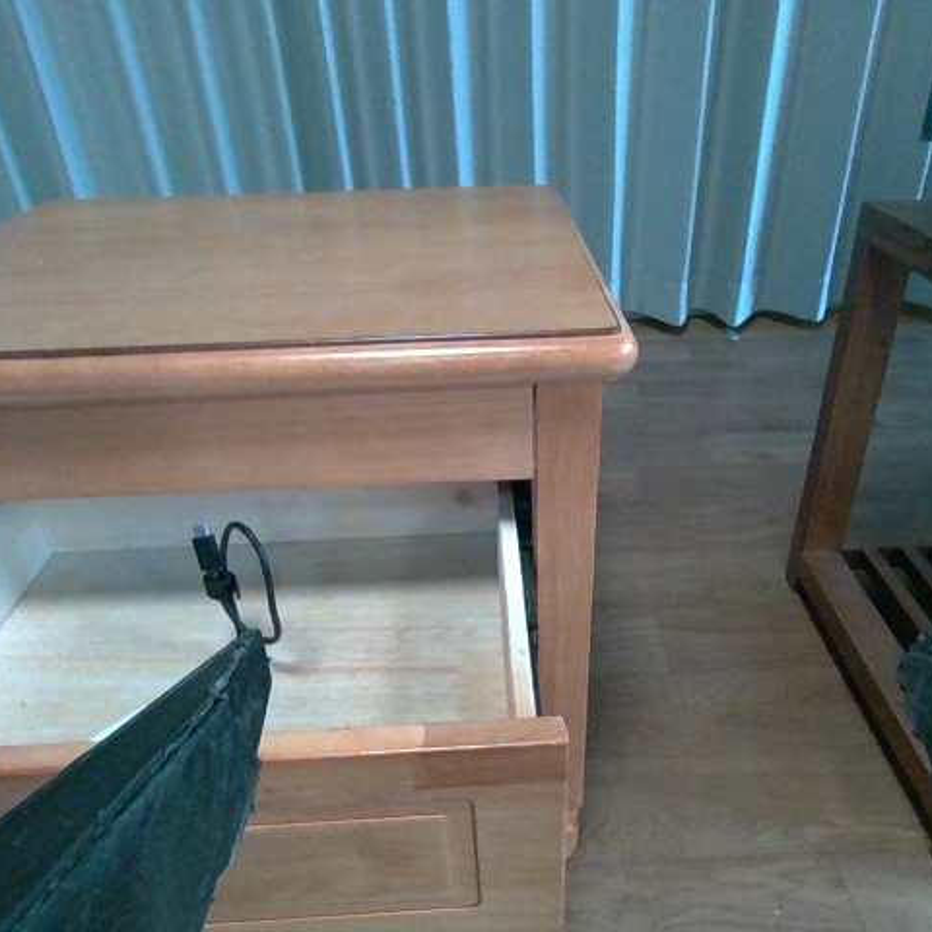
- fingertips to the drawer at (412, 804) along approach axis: 0.12 m
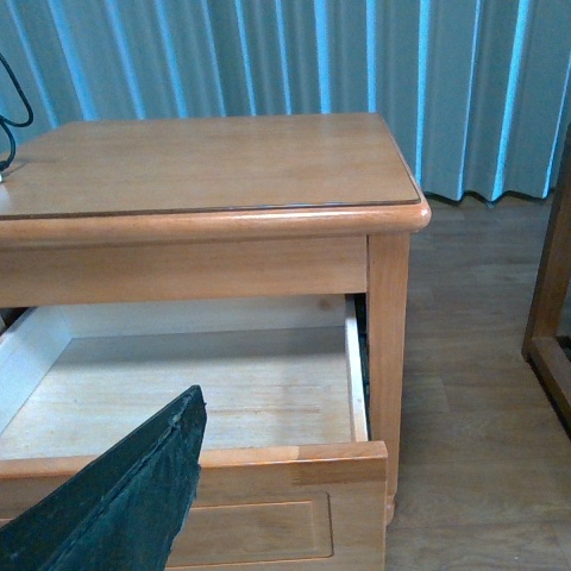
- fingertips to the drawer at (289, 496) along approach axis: 0.12 m
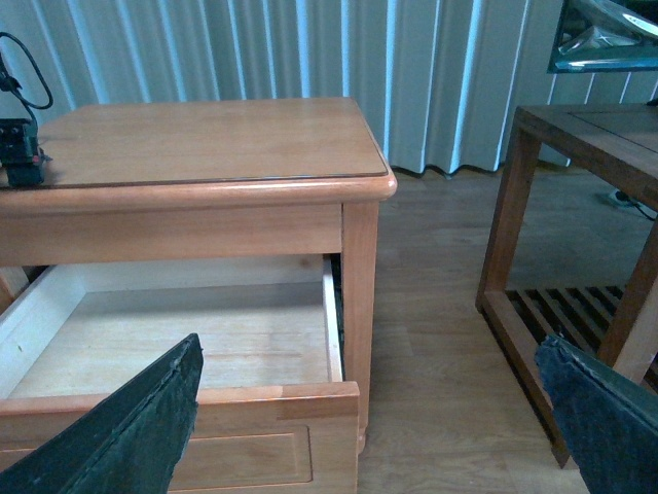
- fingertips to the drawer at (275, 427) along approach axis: 0.12 m
